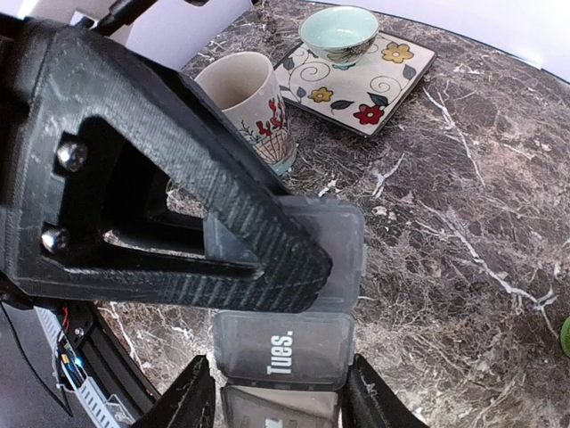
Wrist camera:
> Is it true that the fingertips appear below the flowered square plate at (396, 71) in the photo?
yes
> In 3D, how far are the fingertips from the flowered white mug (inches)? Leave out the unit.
9.1
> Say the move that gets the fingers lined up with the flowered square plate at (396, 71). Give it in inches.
right: 6.8 / up: 4.2
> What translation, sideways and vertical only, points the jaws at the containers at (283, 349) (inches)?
right: 0.1 / up: 0.7
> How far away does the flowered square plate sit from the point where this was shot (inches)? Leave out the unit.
15.3
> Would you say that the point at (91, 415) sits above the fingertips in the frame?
no
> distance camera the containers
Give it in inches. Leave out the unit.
3.1
